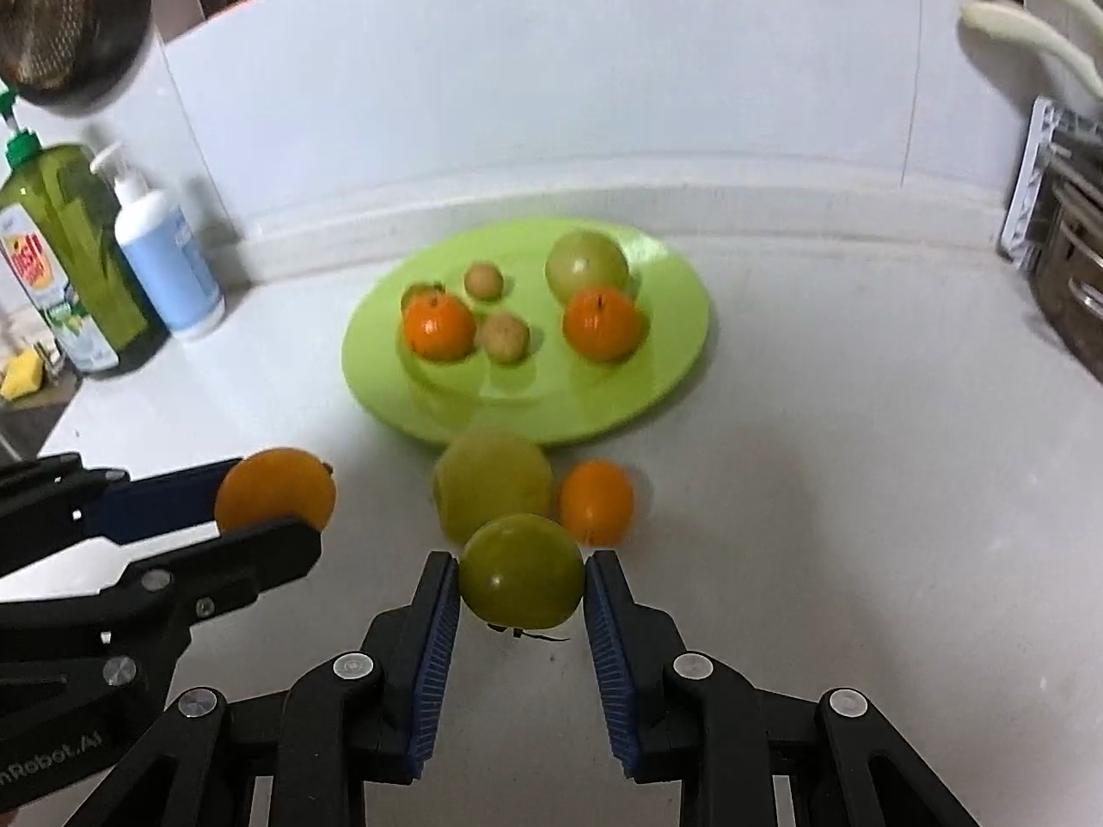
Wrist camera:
For someone being photographed and looking back at this camera, is the orange @ (266,486) on their right or left?
Answer:
Right
In top-left-origin pixel coordinates, is the y of the yellow-green fruit @ (492,474) minus the y of the smaller fruit @ (601,323) positive or negative?
Answer:
Positive
Pushing it toward the image centre, which direction does the orange @ (266,486) go: left or right?
Answer:
Right
